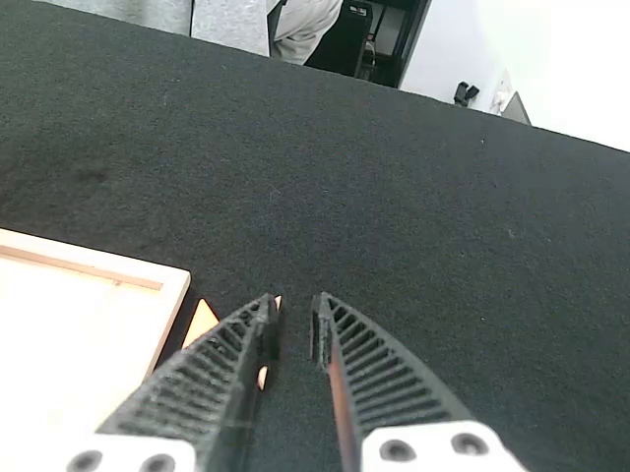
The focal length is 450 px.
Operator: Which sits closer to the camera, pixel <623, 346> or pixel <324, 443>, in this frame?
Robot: I'd say pixel <324, 443>.
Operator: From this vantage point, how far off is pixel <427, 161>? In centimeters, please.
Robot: It's 32.0 cm away.
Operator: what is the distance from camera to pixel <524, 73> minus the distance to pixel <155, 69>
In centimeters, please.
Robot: It's 40.9 cm farther away.
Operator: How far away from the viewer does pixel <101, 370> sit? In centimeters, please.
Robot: 19.3 cm.
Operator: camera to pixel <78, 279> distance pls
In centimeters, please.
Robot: It's about 22.0 cm away.
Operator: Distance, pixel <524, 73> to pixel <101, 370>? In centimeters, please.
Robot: I'd say 78.9 cm.
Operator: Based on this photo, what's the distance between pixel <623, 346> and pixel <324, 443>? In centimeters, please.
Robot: My estimate is 17.4 cm.
